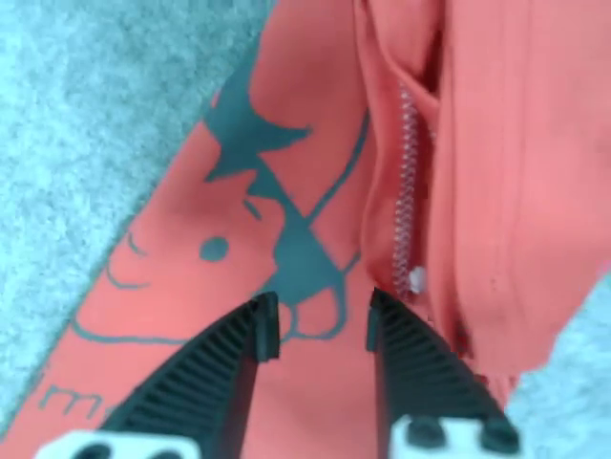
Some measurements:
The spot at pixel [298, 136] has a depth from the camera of 0.150 meters.
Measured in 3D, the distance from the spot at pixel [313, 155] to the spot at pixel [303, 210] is 0.021 meters.
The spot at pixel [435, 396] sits 0.087 meters from the camera.
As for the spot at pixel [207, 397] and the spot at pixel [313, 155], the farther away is the spot at pixel [313, 155].
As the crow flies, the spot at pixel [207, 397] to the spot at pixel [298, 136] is 0.092 meters.
